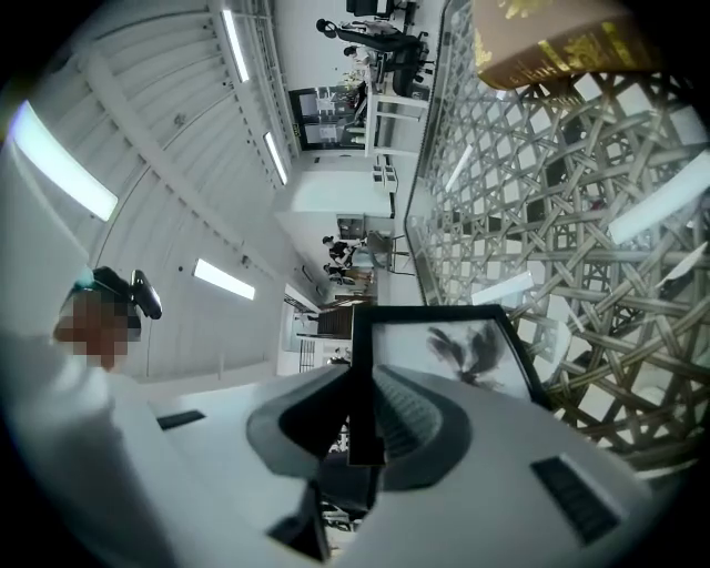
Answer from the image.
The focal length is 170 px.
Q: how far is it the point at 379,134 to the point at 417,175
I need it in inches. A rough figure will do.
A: 196 in.
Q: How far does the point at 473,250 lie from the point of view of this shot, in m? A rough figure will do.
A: 0.21 m.
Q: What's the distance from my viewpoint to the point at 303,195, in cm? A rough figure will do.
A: 356 cm.
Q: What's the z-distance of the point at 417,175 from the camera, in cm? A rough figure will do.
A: 38 cm.
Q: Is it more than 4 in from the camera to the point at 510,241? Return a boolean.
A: True
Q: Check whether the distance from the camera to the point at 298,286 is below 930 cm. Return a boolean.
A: True
